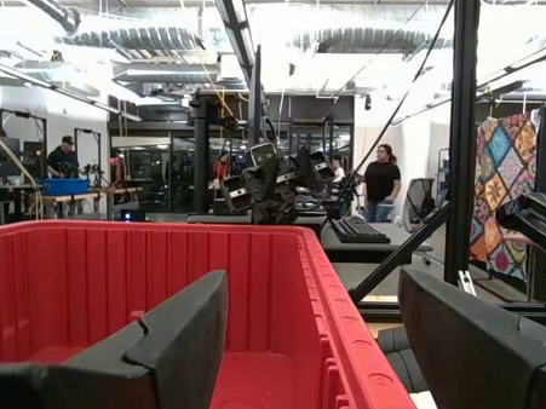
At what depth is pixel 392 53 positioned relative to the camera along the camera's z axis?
478.1cm

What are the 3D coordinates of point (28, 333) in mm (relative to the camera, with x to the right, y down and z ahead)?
(-364, 192, 574)

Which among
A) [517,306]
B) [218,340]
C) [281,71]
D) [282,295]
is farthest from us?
[281,71]

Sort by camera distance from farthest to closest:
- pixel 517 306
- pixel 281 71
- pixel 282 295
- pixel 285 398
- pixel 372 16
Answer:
pixel 281 71
pixel 372 16
pixel 517 306
pixel 282 295
pixel 285 398

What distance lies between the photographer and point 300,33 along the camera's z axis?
4329 mm

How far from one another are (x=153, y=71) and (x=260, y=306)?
227.41 inches

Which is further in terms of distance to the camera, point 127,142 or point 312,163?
point 127,142

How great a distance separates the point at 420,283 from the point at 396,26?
4.752 meters

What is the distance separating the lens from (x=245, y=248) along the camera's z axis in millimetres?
607

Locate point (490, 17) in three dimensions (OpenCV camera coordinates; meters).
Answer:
(2.284, -1.962, 4.108)

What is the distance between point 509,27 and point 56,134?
5825 mm

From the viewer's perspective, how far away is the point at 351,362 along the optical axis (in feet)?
0.545

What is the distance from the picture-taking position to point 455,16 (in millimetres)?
744

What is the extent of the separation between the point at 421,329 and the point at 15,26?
17.712 ft

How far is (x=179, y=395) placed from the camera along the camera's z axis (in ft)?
0.226

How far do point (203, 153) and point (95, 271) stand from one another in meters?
0.791

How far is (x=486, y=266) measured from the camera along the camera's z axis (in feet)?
14.176

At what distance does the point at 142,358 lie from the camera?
60 mm

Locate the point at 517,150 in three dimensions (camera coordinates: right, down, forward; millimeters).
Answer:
(2313, -510, 3687)

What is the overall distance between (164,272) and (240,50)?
3.635 metres

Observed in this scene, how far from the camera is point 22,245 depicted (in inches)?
22.34

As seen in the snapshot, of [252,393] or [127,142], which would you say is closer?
[252,393]
